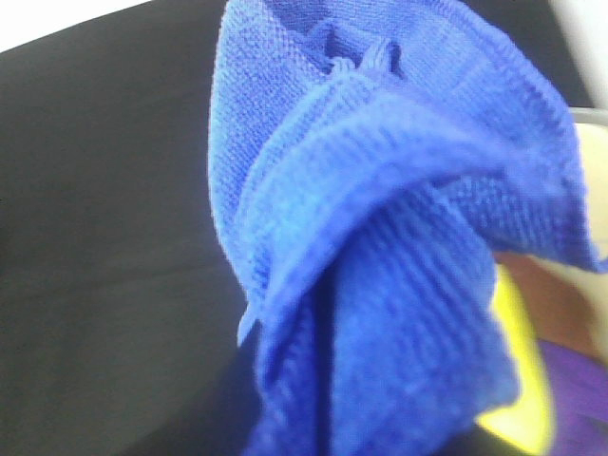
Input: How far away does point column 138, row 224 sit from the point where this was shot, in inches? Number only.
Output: 26.6
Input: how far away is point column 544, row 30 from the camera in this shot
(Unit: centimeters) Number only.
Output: 58.8
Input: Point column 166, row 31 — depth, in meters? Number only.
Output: 0.852
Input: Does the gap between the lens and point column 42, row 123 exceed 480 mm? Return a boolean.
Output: true
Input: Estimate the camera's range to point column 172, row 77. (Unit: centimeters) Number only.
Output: 79.4
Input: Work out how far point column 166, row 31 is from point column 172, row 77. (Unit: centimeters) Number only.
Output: 11.5
